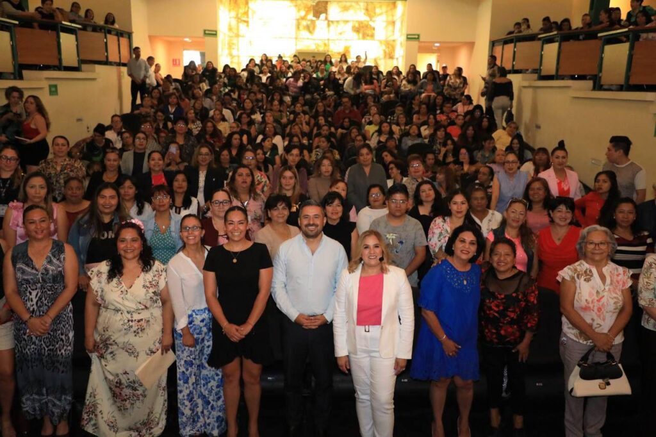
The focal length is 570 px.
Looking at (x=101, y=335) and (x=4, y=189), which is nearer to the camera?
(x=101, y=335)

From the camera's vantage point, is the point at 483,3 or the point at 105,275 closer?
the point at 105,275

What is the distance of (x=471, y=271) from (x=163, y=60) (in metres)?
18.7

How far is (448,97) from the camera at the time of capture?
1395 cm

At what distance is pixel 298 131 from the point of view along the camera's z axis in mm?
9352

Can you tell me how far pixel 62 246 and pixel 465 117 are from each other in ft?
27.1

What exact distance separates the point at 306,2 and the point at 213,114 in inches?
562

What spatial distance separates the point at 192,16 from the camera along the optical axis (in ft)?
63.2

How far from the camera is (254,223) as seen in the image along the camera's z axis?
5375mm

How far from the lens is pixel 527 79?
12695 millimetres

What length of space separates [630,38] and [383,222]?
5.73 metres

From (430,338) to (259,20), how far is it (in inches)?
819

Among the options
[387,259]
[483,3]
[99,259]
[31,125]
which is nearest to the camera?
[387,259]

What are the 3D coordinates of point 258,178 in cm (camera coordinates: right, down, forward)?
(-78, -45, 641)

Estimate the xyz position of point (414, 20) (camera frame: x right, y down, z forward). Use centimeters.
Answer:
(292, -673, 1928)

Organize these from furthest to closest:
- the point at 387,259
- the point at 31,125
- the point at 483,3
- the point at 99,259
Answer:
1. the point at 483,3
2. the point at 31,125
3. the point at 99,259
4. the point at 387,259

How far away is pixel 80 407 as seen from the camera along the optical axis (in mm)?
4285

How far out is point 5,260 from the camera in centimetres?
385

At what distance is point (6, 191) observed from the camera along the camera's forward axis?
195 inches

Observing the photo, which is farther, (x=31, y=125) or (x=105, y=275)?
(x=31, y=125)

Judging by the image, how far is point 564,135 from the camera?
10516mm

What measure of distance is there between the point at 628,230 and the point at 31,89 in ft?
30.0

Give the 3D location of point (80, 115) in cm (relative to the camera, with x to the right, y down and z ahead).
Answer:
(-515, -215, 1180)
